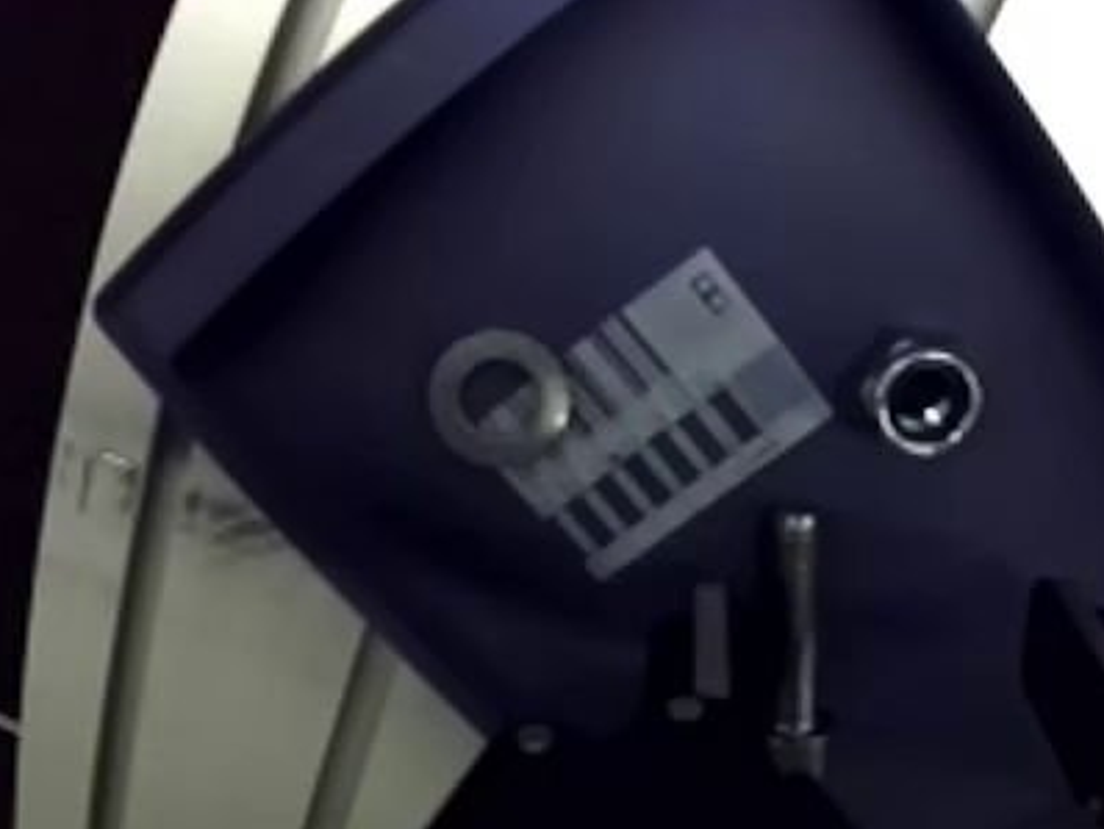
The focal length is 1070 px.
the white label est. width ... 0.035 meters
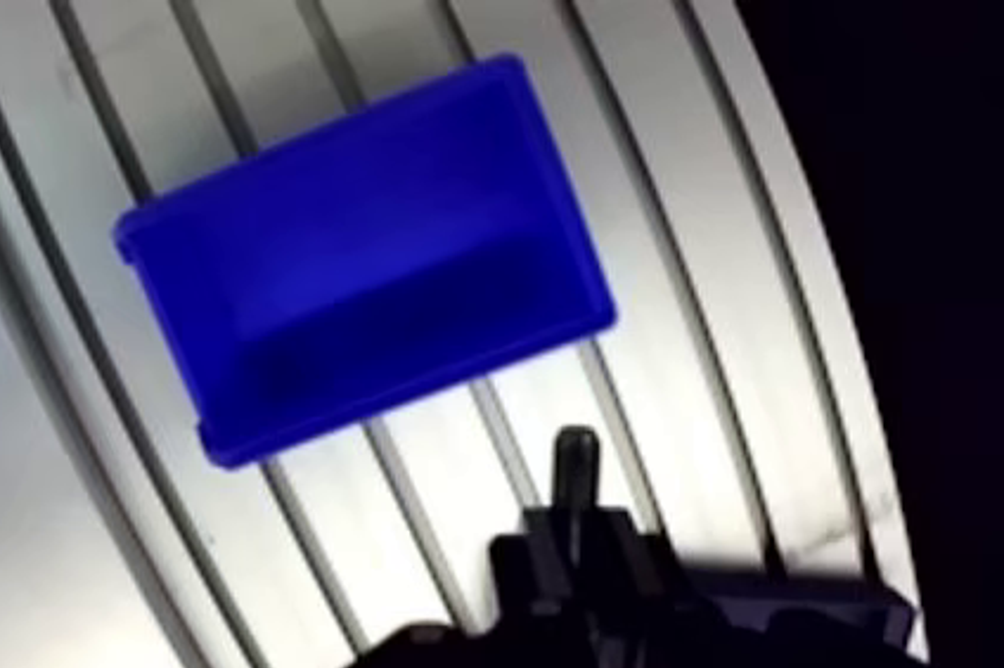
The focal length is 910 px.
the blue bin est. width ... 0.100 meters
